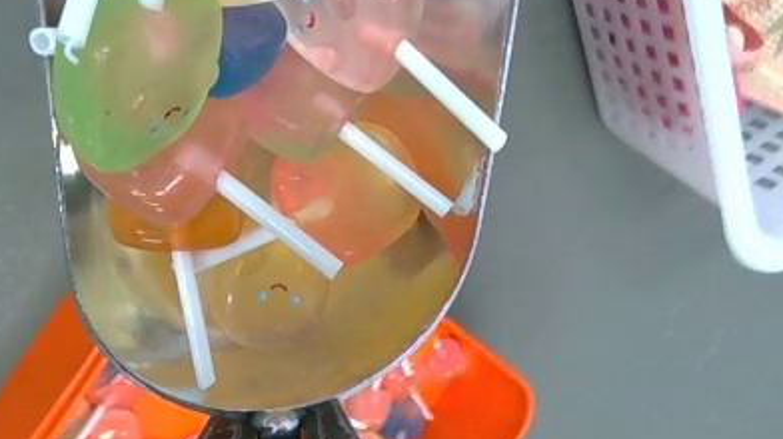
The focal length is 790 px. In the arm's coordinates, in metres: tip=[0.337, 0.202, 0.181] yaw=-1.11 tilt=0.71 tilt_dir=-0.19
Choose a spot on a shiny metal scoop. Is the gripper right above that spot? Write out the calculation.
Shiny metal scoop: at (388, 300)
Spot straight below the gripper: (82, 221)
Gap right in the image ≈ 0.004 m
Gap up in the image ≈ 0.028 m, after correcting for the viewing angle (in raw pixels, the point is below the landing spot)
Image right, in the arm's axes = (cos(yaw), sin(yaw)) = (cos(-1.11), sin(-1.11)) = (0.445, -0.896)
Image up, in the arm's axes = (-sin(yaw), cos(yaw)) = (0.896, 0.445)
Move = gap right × image right + gap up × image up = 0.004 × (0.445, -0.896) + 0.028 × (0.896, 0.445) = (0.027, 0.009) m
New position = tip + move = (0.337, 0.202) + (0.027, 0.009) = (0.364, 0.211) m
Distance to move = √(0.027² + 0.009²) = 0.028 m
Lined up (within 0.02 m)? 0.028 ≥ 0.02, so no
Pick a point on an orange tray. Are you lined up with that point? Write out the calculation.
Orange tray: at (486, 410)
Spot straight below the gripper: (82, 221)
Gap right in the image ≈ 0.171 m
Gap up in the image ≈ -0.101 m
Image right, in the arm's axes = (cos(yaw), sin(yaw)) = (cos(-1.11), sin(-1.11)) = (0.445, -0.896)
Image up, in the arm's axes = (-sin(yaw), cos(yaw)) = (0.896, 0.445)
Move = gap right × image right + gap up × image up = 0.171 × (0.445, -0.896) + (-0.101) × (0.896, 0.445) = (-0.014, -0.198) m
New position = tip + move = (0.337, 0.202) + (-0.014, -0.198) = (0.323, 0.004) m
Distance to move = √((-0.014)² + (-0.198)²) = 0.198 m
Lined up (within 0.02 m)? 0.198 ≥ 0.02, so no
